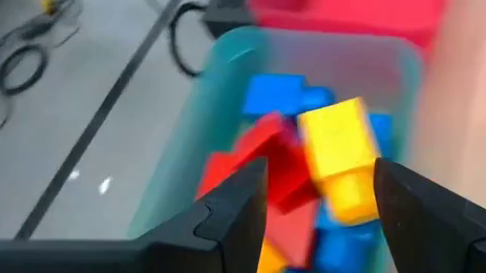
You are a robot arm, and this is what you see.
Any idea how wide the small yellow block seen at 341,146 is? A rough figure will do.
about 0.03m
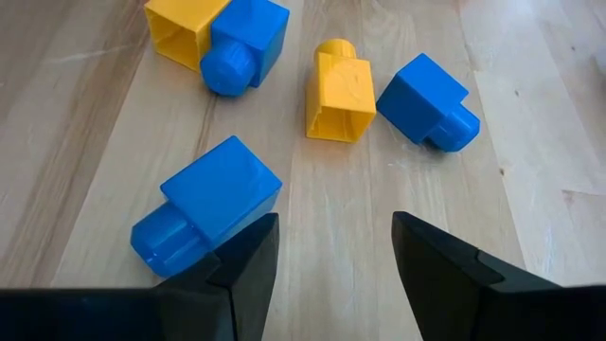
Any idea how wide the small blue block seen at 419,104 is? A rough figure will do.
about 0.06m
